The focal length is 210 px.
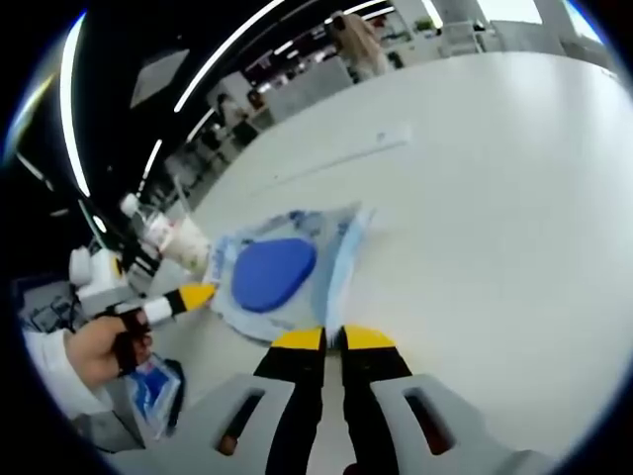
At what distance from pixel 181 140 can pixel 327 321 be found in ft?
17.18

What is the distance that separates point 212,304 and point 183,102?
5187 mm

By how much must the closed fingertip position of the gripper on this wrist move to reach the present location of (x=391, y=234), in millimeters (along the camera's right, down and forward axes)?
(36, -54, 24)

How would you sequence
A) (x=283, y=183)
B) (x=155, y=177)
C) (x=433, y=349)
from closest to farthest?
(x=433, y=349) → (x=283, y=183) → (x=155, y=177)

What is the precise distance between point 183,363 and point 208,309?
8.6 cm

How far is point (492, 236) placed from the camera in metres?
0.10

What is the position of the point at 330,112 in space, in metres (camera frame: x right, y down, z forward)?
(0.008, -0.321, 0.498)

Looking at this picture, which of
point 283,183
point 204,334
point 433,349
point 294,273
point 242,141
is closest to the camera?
point 433,349

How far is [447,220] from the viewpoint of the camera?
0.13m

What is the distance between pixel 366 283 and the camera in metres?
0.14

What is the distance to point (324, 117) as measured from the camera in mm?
486

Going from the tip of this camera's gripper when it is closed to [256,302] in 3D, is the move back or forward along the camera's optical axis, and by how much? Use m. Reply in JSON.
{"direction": "forward", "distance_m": 0.034}

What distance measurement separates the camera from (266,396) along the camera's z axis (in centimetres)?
4.9

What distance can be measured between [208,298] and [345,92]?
737 millimetres

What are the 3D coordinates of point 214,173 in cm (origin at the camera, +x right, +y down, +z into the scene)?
(-253.1, -130.0, 405.5)

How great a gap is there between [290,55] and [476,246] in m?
3.63

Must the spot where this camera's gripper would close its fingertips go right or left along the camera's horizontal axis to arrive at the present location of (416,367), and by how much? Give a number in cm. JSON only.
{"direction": "right", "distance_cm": 3.5}

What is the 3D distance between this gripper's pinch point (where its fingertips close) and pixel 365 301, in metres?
0.02

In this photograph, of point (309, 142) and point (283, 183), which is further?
point (309, 142)

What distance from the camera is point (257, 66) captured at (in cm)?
248.2

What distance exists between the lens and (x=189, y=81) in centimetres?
286.2

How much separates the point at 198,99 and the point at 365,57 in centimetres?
375.0

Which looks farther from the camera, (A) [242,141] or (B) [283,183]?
(A) [242,141]

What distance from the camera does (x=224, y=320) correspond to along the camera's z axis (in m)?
0.19

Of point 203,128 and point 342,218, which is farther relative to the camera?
point 203,128

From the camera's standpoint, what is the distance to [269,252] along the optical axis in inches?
7.74

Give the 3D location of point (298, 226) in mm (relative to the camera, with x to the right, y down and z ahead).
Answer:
(-29, -6, 205)
